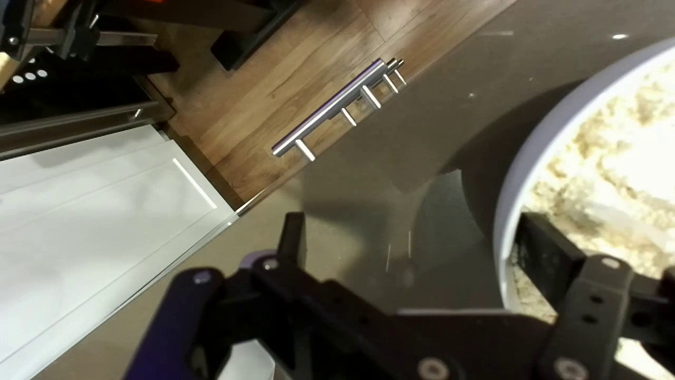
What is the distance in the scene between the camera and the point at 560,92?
187mm

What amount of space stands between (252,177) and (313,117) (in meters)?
0.977

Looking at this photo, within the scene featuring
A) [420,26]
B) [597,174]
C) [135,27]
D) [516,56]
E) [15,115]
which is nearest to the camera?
[597,174]

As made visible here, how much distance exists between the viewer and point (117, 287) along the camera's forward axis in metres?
0.756

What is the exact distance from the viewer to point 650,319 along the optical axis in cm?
11.3

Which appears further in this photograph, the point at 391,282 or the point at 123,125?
the point at 123,125

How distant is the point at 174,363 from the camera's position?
0.258 ft

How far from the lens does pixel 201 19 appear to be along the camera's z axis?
788mm

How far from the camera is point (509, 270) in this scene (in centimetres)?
15.6

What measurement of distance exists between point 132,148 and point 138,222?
0.253 metres

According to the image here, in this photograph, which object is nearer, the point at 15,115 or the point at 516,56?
the point at 516,56

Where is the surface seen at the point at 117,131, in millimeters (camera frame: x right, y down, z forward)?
(-591, -159, 1029)

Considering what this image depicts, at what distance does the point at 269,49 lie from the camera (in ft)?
3.715

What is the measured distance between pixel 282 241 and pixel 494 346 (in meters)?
0.072

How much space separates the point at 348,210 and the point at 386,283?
0.053m

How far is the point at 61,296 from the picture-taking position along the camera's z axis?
2.210 feet

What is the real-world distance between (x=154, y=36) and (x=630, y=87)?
130.1cm

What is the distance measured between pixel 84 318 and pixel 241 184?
67.3 cm

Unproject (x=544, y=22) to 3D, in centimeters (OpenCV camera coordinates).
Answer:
(9.4, -7.8, 17.8)

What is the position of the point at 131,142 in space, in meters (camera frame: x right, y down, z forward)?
(-0.563, -0.131, 1.046)

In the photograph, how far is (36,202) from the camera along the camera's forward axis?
0.751 metres

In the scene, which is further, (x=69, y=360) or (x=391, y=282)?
(x=69, y=360)

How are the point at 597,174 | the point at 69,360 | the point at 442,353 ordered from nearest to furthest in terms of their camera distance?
the point at 442,353, the point at 597,174, the point at 69,360
